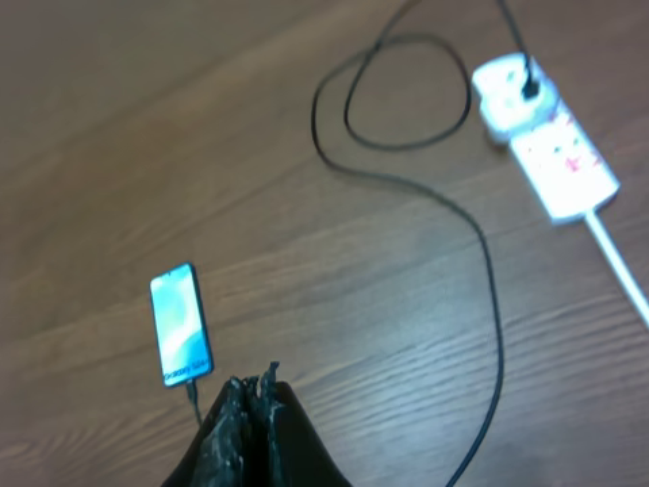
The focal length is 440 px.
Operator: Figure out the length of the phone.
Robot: Best guess, 15.6 centimeters.
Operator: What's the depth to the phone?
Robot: The depth is 60.8 centimeters.
